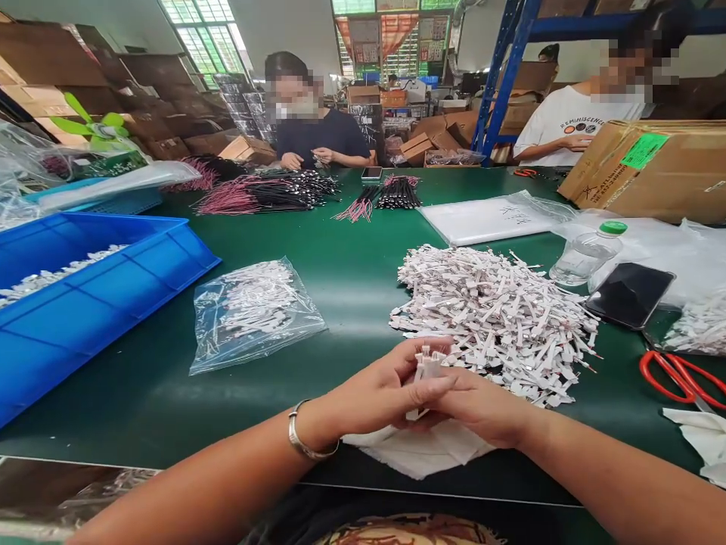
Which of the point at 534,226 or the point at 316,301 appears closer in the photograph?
the point at 316,301

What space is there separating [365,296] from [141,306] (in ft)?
1.25

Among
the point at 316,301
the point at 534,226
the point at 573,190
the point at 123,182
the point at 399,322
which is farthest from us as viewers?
the point at 123,182

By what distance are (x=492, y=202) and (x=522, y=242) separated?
8.55 inches

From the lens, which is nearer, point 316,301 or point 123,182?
point 316,301

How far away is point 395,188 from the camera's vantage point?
74.5 cm

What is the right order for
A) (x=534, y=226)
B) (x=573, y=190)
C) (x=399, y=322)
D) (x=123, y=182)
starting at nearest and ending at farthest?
(x=399, y=322) → (x=534, y=226) → (x=573, y=190) → (x=123, y=182)

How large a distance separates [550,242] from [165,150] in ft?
13.31

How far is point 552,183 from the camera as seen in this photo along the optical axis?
0.81 meters

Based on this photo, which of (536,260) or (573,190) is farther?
(573,190)

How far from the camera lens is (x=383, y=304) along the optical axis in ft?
1.39

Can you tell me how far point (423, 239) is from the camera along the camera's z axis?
567 mm

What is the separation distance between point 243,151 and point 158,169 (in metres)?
2.21

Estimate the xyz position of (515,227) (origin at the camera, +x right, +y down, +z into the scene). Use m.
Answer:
(0.380, -0.147, 0.540)

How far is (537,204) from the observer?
624 mm

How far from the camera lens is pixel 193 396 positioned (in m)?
0.34

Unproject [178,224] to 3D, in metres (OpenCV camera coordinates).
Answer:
(-0.334, -0.117, 0.475)

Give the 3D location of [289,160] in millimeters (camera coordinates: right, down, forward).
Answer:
(-296, -615, 1009)

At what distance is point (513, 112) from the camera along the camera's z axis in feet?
4.74

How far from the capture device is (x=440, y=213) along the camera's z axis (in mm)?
625

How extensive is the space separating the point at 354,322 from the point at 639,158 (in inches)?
29.21

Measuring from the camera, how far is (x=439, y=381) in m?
0.19

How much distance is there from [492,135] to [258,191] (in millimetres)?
1919
